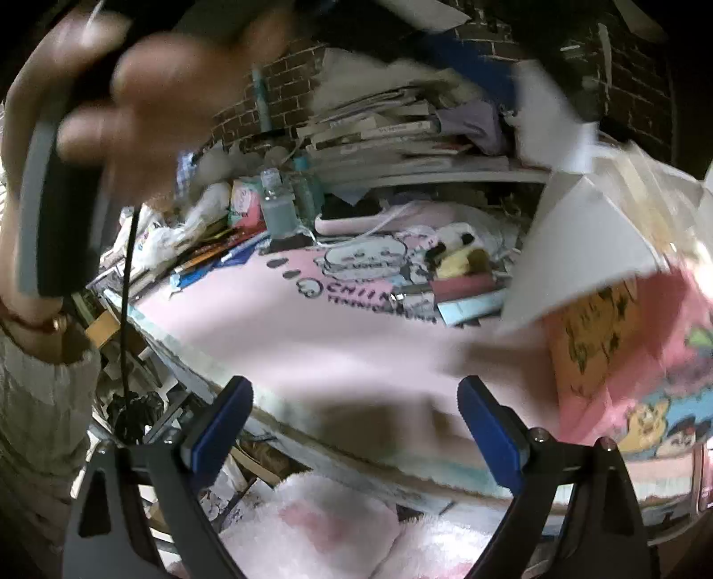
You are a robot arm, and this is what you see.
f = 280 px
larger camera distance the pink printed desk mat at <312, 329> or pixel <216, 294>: Pixel <216, 294>
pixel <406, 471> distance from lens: 0.128 meters
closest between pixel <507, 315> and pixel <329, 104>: Pixel <507, 315>
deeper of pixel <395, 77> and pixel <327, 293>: Pixel <395, 77>
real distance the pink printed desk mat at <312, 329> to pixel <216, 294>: 0.153 meters
